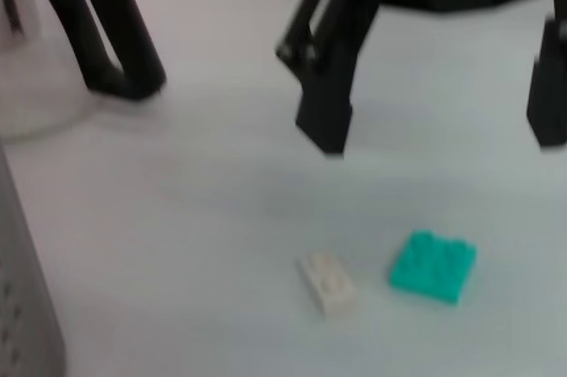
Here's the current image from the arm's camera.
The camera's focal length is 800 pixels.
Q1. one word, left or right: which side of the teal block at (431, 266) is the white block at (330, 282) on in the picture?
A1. left

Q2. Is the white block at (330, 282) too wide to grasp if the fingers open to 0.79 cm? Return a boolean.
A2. true

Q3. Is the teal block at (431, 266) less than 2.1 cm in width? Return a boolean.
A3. false

